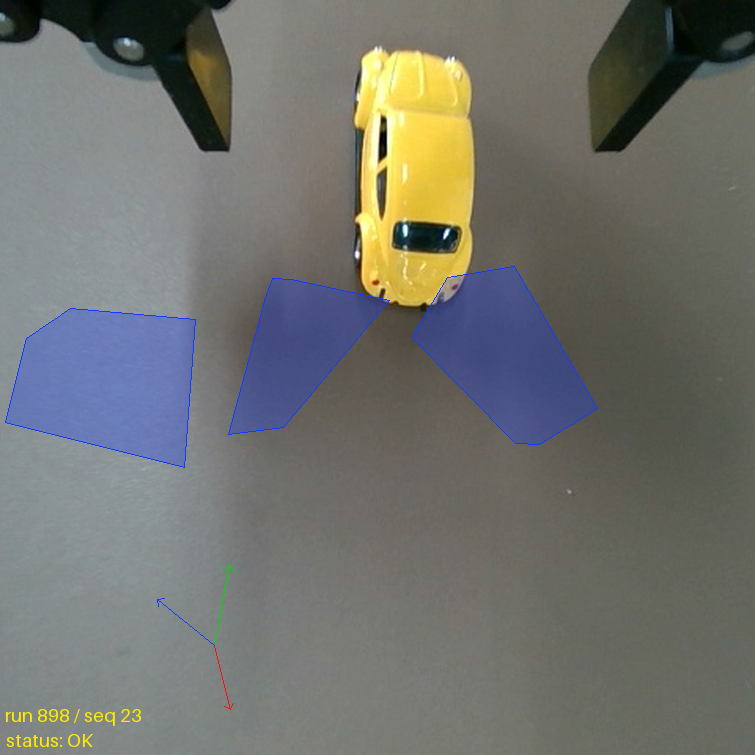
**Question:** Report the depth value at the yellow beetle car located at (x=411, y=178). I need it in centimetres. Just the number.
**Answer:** 21

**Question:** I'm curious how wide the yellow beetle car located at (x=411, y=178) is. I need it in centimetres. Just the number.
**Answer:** 4

